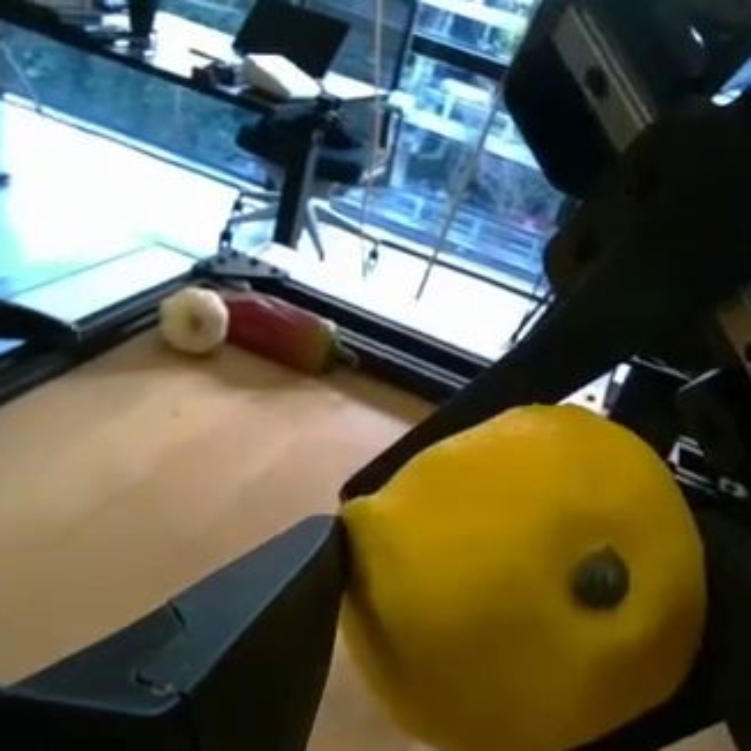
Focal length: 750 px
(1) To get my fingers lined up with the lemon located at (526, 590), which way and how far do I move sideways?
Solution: 0.2 centimetres to the right
